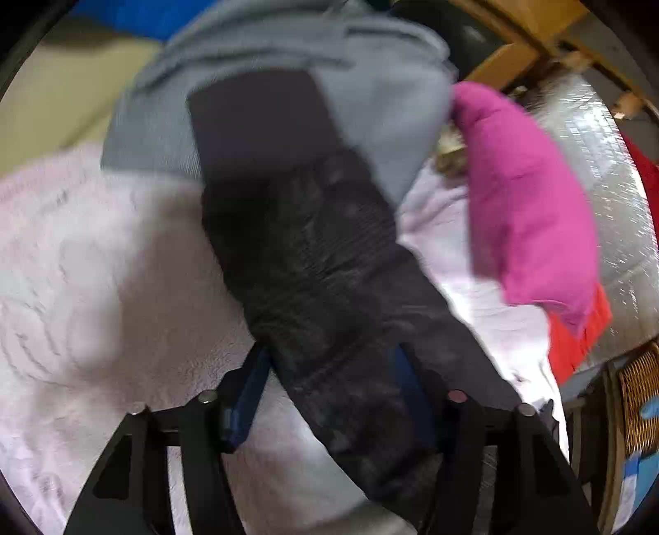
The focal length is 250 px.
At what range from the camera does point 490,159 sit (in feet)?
0.615

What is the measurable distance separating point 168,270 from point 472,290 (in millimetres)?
300

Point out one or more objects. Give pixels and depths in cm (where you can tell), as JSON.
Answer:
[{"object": "grey garment", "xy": [371, 82], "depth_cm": 17.7}, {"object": "wicker basket", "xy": [639, 396]}, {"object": "pink pillow", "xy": [522, 198], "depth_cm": 15.2}]

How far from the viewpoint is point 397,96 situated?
0.190 meters

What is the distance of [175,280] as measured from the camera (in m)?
0.093

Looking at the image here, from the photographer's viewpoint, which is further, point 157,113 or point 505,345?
point 505,345

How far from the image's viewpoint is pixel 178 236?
10.1cm

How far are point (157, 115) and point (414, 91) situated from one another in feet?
0.775

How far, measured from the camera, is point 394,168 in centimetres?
21.4

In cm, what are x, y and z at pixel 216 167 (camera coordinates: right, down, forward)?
(-6.7, -6.9, 12.9)

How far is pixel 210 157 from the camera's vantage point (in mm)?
128

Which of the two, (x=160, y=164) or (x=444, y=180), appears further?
(x=444, y=180)

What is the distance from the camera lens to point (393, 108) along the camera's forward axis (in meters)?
0.192

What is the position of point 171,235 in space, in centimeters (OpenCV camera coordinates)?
(-7.2, -2.2, 9.9)

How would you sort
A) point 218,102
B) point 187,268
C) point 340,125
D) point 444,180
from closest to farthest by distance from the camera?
point 187,268, point 218,102, point 340,125, point 444,180

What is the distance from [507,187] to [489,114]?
0.108 m

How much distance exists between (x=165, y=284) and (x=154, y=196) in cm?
4.9

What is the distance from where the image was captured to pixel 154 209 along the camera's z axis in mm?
97
